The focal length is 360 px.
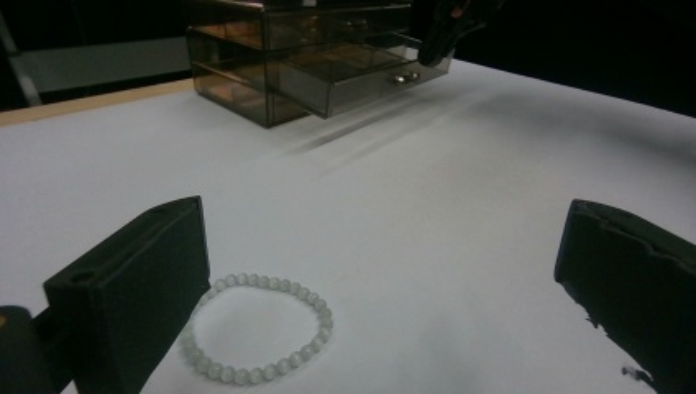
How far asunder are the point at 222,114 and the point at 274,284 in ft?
0.796

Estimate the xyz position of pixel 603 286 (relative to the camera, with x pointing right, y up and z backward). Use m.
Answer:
(0.055, -0.019, -0.076)

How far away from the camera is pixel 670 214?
27.9cm

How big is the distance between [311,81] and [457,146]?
0.155 meters

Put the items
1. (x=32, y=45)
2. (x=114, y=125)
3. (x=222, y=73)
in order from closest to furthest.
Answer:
(x=114, y=125)
(x=222, y=73)
(x=32, y=45)

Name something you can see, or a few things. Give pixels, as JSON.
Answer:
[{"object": "smoky clear-plastic drawer box", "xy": [312, 58]}]

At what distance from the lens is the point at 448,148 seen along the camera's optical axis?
34.5cm

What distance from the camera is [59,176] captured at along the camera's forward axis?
0.256 metres

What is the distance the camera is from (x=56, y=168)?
0.265 metres

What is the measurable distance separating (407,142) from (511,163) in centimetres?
9.7

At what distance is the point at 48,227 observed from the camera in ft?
0.696

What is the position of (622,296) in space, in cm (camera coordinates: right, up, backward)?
(5.5, -2.0, -7.1)

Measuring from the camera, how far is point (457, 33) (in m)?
0.367

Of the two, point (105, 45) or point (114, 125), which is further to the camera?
point (105, 45)

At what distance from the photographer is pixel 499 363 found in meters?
0.162

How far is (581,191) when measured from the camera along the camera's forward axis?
0.298 meters

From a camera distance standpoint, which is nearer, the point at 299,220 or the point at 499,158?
the point at 299,220
